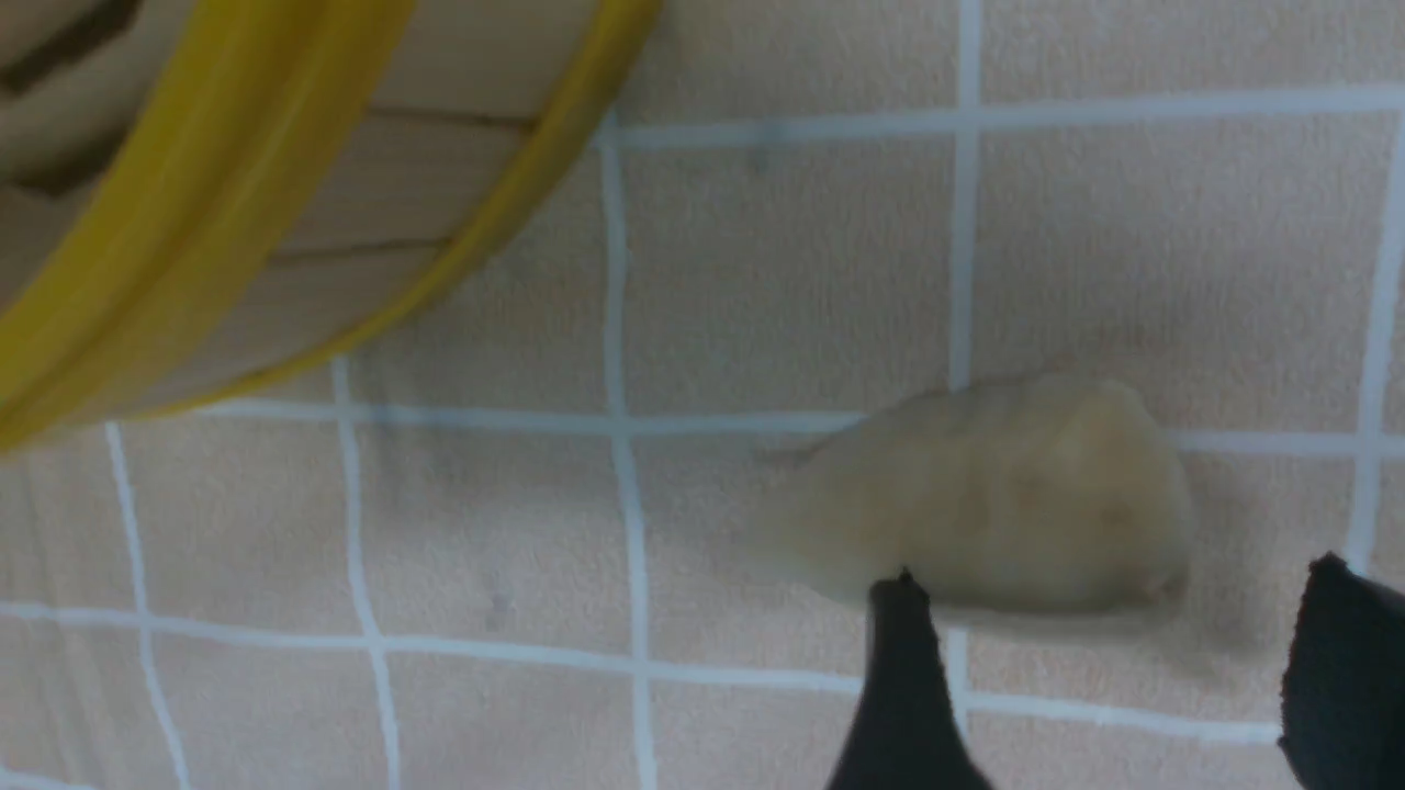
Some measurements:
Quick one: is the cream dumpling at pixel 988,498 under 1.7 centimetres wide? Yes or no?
no
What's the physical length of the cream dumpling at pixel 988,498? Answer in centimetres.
I'd guess 5.6 centimetres.
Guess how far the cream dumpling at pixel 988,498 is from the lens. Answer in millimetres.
That's 132 millimetres.
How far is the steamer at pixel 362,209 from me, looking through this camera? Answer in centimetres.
It's 10.7 centimetres away.
